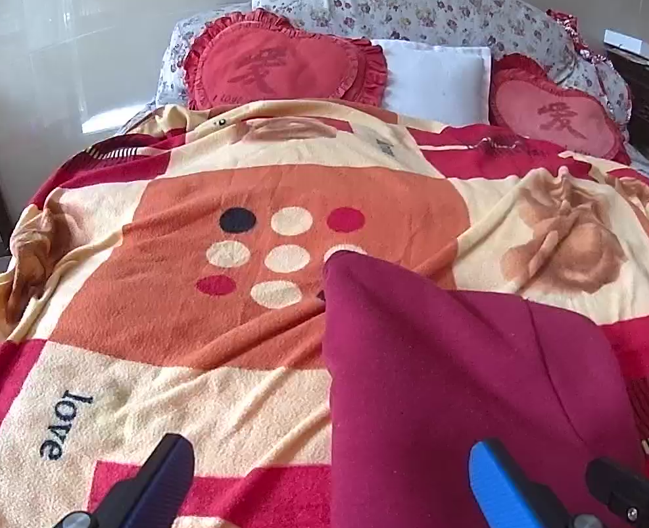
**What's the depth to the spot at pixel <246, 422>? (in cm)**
23.6 centimetres

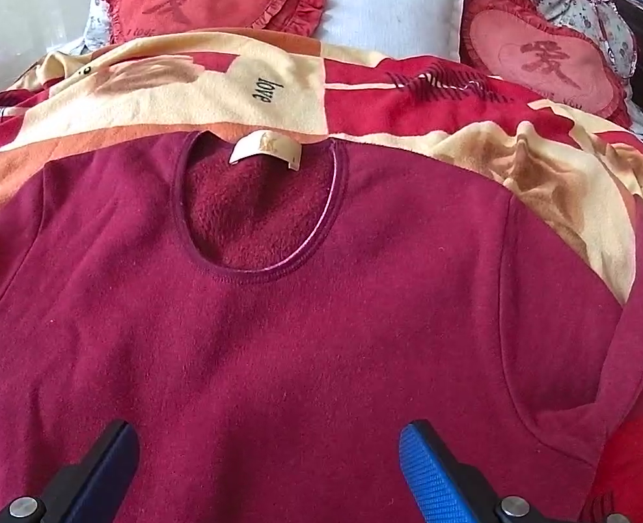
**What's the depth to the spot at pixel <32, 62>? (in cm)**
102.4 centimetres

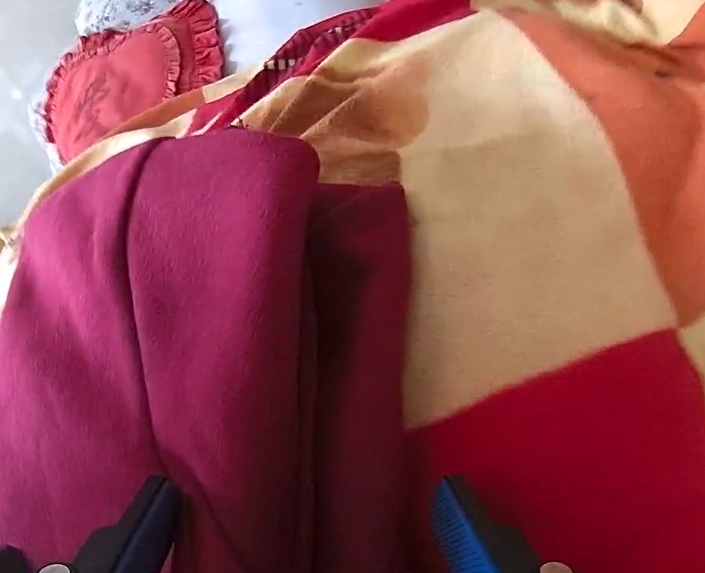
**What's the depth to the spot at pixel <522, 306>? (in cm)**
13.8 centimetres

